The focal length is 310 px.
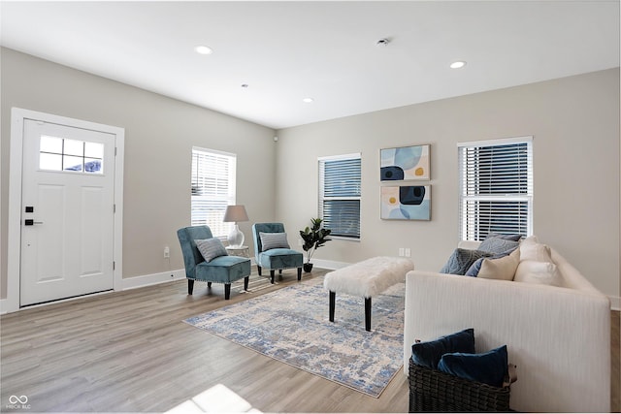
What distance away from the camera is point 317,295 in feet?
13.1

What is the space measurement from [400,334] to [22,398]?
106 inches

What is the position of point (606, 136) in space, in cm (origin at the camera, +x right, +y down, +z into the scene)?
(347, -83, 360)

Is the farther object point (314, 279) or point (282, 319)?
point (314, 279)

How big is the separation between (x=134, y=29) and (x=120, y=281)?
3100mm

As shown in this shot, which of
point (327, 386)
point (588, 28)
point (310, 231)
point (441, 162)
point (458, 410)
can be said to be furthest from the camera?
point (310, 231)

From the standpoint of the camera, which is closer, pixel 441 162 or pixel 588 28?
pixel 588 28

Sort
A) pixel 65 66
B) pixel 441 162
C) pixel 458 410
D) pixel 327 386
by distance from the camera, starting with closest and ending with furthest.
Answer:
pixel 458 410 → pixel 327 386 → pixel 65 66 → pixel 441 162

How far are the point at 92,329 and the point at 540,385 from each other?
345cm

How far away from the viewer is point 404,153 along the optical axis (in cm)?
495

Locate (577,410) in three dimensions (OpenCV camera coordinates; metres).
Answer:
(1.30, 0.99, 1.49)

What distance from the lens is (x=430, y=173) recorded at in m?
4.73

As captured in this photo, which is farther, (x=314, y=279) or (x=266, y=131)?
(x=266, y=131)

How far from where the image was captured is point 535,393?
1.58 m

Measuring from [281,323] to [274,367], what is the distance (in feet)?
2.72

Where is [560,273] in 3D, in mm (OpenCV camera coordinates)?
(1502, 402, 1847)

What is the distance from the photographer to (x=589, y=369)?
4.81 feet

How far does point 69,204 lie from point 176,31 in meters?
2.45

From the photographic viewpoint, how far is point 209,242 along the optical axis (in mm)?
4094

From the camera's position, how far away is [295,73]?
379 centimetres

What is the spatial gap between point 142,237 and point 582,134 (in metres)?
5.91

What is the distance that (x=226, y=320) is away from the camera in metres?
3.10

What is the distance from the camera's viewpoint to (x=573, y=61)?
342cm
